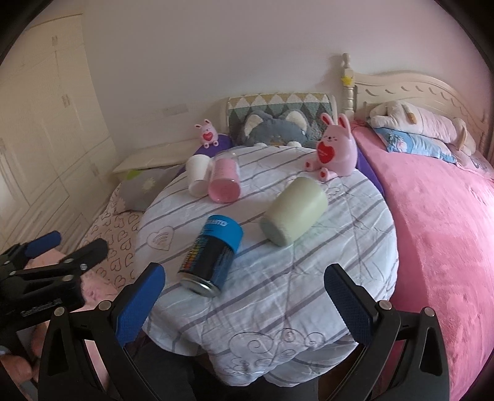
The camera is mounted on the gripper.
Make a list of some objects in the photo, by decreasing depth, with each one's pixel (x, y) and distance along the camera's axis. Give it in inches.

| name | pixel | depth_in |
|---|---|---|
| gray pillow | [139, 189] | 44.9 |
| pink rabbit figurine | [209, 135] | 39.6 |
| gray plush toy | [292, 128] | 37.2 |
| pink bed | [104, 281] | 23.4 |
| white cup | [198, 169] | 16.8 |
| pink jar | [224, 186] | 15.0 |
| pink rabbit figurine | [336, 152] | 14.9 |
| white cup | [302, 203] | 11.0 |
| black and blue can | [204, 270] | 8.8 |

